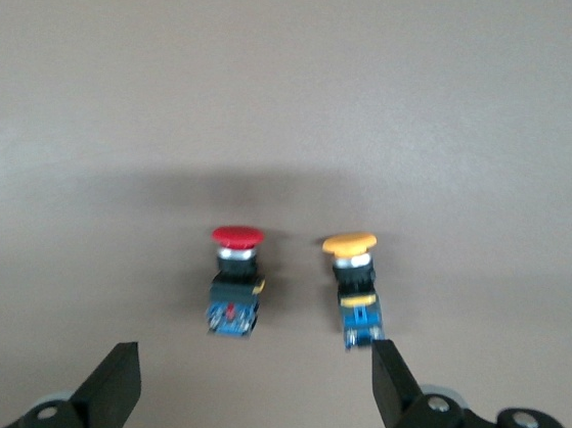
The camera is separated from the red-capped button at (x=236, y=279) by 296 mm.
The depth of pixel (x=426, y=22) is 280 mm.
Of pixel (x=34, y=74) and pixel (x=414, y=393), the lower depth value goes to pixel (x=414, y=393).
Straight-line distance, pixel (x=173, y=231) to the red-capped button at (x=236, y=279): 67 mm.
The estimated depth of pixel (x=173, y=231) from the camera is 316 mm.
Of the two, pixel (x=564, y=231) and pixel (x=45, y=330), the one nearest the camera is pixel (x=564, y=231).
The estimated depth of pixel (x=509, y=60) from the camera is 278 mm.
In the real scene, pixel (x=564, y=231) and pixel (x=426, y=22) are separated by 182 mm, point to point.
